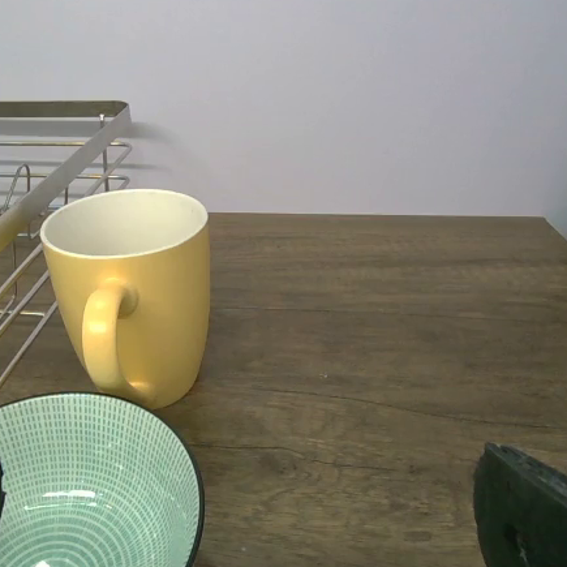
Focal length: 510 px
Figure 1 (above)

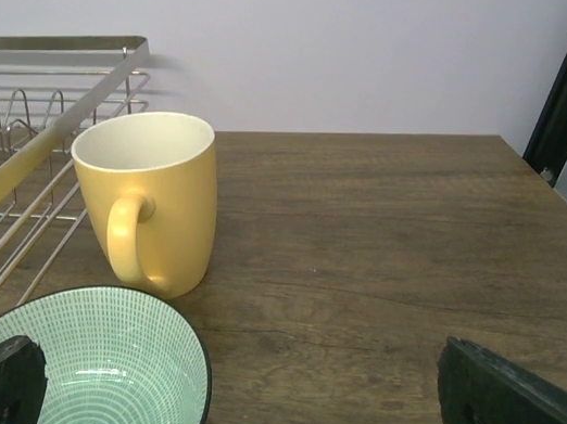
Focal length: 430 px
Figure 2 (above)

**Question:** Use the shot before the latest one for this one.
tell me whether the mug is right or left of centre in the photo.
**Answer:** left

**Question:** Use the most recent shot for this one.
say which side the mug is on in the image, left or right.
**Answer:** left

